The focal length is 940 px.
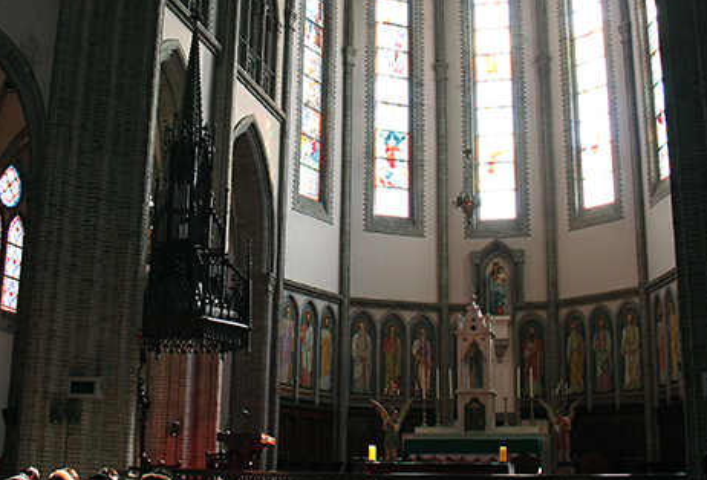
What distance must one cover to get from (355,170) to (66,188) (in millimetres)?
11971

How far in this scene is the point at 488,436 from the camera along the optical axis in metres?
17.1

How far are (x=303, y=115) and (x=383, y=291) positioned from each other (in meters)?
5.01

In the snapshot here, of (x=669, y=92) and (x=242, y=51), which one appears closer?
(x=669, y=92)

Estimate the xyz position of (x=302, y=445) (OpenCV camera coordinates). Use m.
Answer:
(-1.21, 4.83, 22.15)

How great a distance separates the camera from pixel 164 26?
1615cm

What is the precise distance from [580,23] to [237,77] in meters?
10.4

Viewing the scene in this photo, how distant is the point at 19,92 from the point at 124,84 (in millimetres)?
2056

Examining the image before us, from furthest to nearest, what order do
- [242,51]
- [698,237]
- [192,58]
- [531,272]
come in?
[531,272] → [242,51] → [192,58] → [698,237]

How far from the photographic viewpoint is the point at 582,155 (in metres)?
24.3

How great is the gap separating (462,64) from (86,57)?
13.9 m

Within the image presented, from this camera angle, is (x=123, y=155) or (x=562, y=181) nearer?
(x=123, y=155)

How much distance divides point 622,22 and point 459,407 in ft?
36.4

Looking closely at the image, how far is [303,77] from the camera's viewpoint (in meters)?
23.9

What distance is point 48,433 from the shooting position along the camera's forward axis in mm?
13257

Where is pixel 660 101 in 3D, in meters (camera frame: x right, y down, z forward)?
(7.05, -3.19, 21.61)

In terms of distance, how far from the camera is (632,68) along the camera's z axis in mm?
22811

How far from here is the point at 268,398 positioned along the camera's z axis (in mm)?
20431

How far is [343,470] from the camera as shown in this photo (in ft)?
72.9

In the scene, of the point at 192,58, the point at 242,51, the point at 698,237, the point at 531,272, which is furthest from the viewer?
the point at 531,272

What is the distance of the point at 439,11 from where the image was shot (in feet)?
87.3

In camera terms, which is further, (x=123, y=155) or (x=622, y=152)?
(x=622, y=152)

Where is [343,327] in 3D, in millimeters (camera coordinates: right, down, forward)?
(-254, 2218, 23727)
